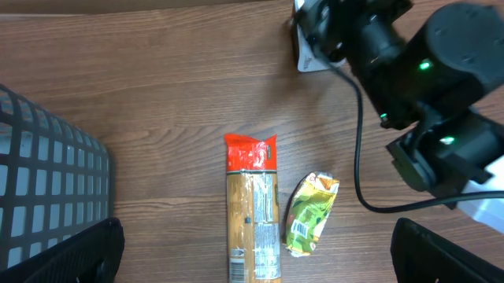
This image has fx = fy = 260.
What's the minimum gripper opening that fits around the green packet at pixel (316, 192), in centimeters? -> 5.9
